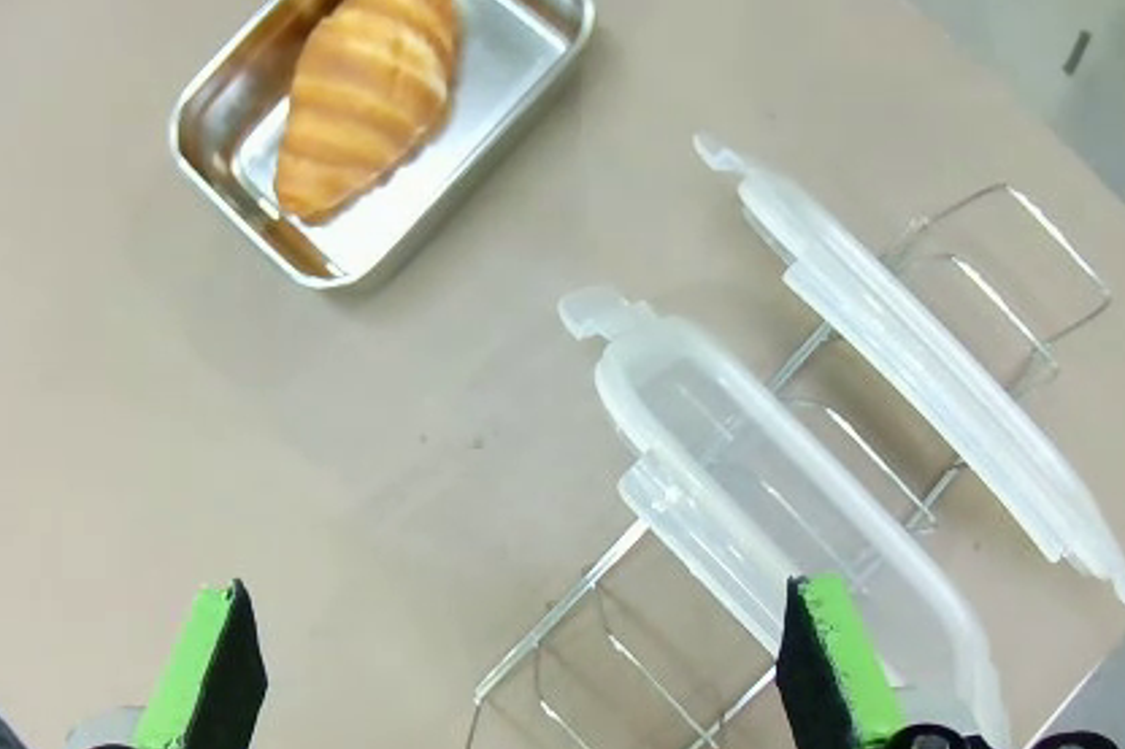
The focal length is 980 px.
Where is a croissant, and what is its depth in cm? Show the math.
Position in the image: (377, 71)
Endpoints: (276, 177), (452, 1)
Apparent size = sqrt((452 - 276)^2 + (177 - 1)^2) = 249 px
Actual size: about 11.9 cm
Depth = focal length * actual size / apparent size = 980 * 11.9 / 249 = 46.8 cm
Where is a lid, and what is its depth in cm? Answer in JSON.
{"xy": [834, 274], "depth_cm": 28.0}
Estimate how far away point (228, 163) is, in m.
0.475
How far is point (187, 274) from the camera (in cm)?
48.4
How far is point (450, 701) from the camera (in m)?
0.426
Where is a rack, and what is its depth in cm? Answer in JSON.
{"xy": [923, 247], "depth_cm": 42.4}
